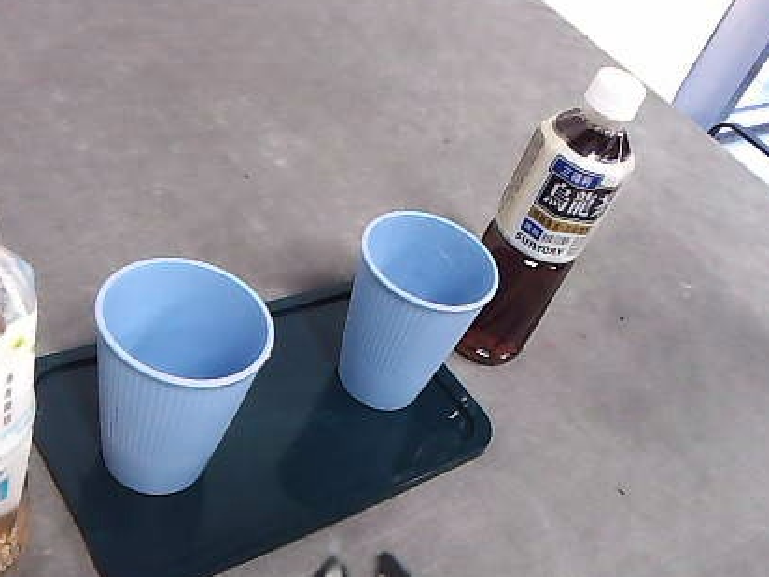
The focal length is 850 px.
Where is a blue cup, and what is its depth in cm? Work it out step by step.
Location: (183, 325)
Endpoints: (182, 259), (190, 483)
Span in pixels = √((190 - 182)² + (483 - 259)²) = 224 px
True span ≈ 11.9 cm
Depth = focal length · true span / span in pixels = 850 · 11.9 / 224 = 45.2 cm
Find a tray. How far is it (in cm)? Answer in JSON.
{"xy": [307, 456], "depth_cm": 50.5}
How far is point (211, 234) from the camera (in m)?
0.62
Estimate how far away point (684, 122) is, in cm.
99.9
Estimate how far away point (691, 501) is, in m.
0.58
